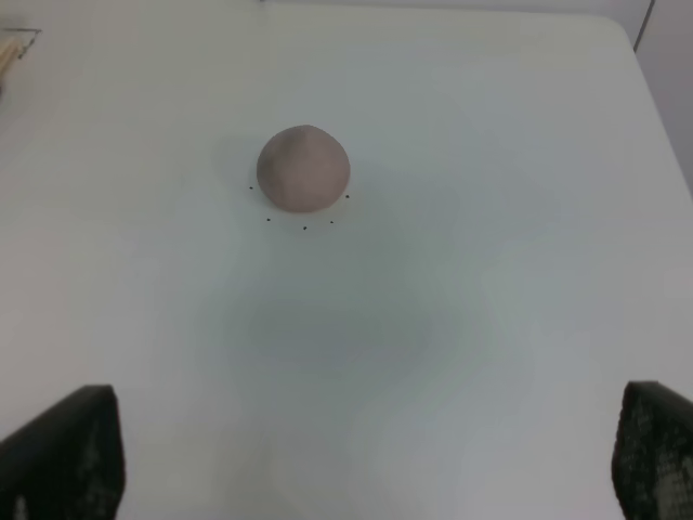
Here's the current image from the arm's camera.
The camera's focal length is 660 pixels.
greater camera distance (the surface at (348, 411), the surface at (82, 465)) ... The surface at (348, 411).
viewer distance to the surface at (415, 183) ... 538 mm.
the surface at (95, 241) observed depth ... 491 mm.
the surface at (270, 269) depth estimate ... 478 mm.
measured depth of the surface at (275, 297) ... 462 mm.
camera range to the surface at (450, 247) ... 495 mm.
